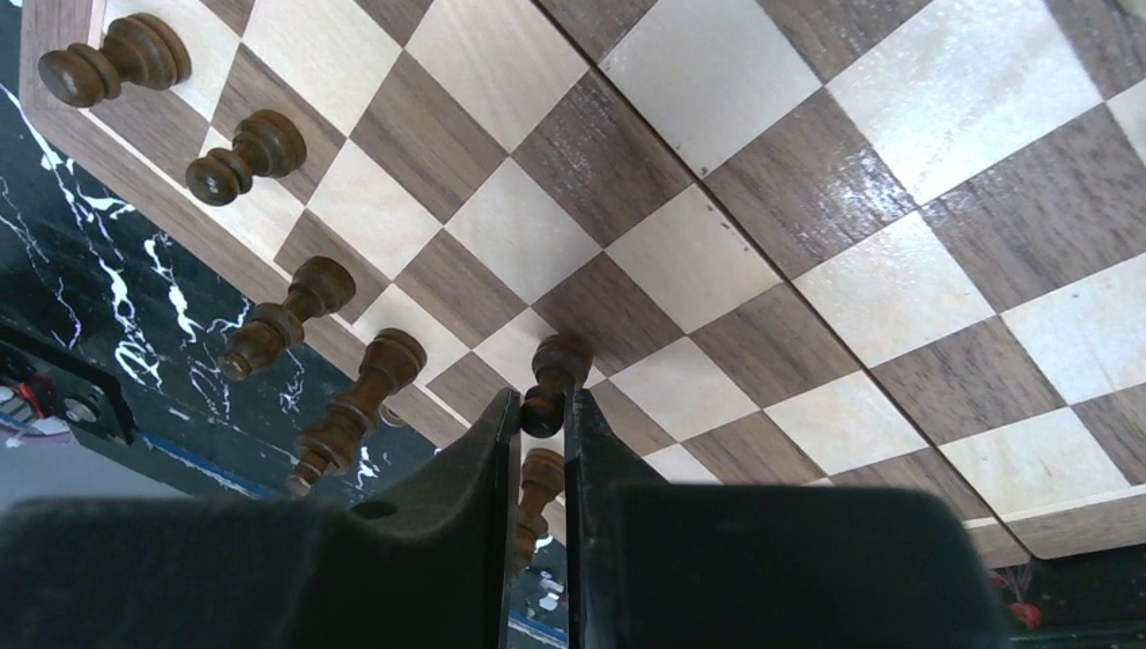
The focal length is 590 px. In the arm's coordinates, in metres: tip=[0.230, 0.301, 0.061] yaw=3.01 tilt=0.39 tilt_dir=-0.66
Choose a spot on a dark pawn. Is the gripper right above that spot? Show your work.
Dark pawn: pixel (552, 387)
Going straight down, the gripper lands at: (561, 366)
Offset right in the image ≈ 0.001 m
Offset up in the image ≈ 0.004 m
Image right, in the arm's axes = (cos(yaw), sin(yaw)) = (cos(3.01), sin(3.01)) = (-0.991, 0.131)
Image up, in the arm's axes = (-sin(yaw), cos(yaw)) = (-0.131, -0.991)
Move = offset right * image right + offset up * image up = 0.001 * (-0.991, 0.131) + 0.004 * (-0.131, -0.991) = (-0.002, -0.004) m
Target = tip + move = (0.230, 0.301) + (-0.002, -0.004) = (0.228, 0.297) m
Length of the move = sqrt((-0.002)^2 + (-0.004)^2) = 0.004 m
Lined up (within 0.02 m)? 0.004 < 0.02, so yes
